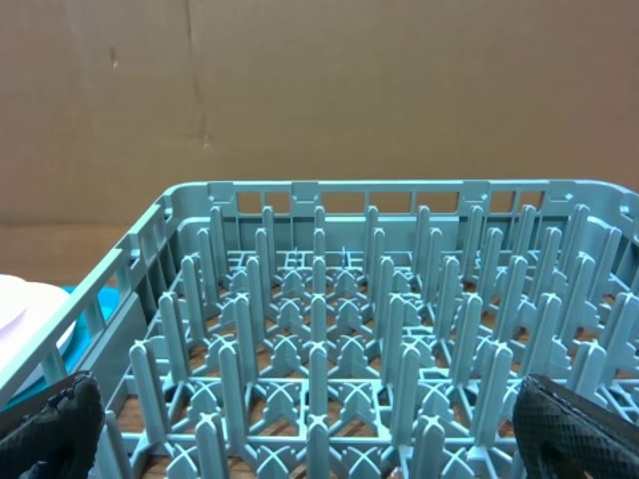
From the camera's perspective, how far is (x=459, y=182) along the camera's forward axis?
0.457 meters

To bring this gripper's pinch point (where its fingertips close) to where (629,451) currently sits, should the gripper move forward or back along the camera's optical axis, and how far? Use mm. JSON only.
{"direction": "back", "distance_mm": 31}

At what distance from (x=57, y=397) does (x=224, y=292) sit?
0.387 m

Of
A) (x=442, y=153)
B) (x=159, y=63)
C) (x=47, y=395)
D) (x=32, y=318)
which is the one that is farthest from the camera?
(x=442, y=153)

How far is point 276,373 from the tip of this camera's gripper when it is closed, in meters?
0.255

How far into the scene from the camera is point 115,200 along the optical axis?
2.004 feet

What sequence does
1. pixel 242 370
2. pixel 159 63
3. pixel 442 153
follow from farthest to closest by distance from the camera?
1. pixel 442 153
2. pixel 159 63
3. pixel 242 370

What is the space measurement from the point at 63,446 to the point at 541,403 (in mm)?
93

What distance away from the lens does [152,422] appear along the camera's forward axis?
267 mm

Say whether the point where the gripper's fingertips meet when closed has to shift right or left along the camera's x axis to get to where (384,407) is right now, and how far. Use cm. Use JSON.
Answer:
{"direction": "right", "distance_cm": 4.8}

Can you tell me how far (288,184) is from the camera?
0.471 m

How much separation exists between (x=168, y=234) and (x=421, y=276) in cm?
26.3

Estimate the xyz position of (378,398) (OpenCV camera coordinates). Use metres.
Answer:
(0.042, 0.114, 0.311)

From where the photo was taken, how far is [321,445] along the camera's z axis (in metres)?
0.216

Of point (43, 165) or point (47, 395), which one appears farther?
point (43, 165)

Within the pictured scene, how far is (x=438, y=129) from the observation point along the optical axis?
22.37 inches

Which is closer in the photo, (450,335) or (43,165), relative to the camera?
(450,335)

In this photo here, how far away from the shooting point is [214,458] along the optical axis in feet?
0.685

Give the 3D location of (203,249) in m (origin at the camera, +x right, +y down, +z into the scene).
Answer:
(-0.117, 0.010, 0.430)

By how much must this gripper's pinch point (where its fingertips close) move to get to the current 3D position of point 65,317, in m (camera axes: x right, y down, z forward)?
(-0.153, 0.014, 0.165)

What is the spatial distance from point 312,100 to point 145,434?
0.424m

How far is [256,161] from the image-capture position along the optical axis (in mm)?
586

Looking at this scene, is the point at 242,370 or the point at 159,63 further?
the point at 159,63

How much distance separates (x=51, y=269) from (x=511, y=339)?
0.513 meters

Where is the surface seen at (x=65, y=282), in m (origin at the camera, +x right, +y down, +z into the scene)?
(-0.292, 0.050, 0.486)

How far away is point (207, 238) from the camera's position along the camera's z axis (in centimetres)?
43.5

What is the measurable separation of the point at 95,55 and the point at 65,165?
0.160 meters
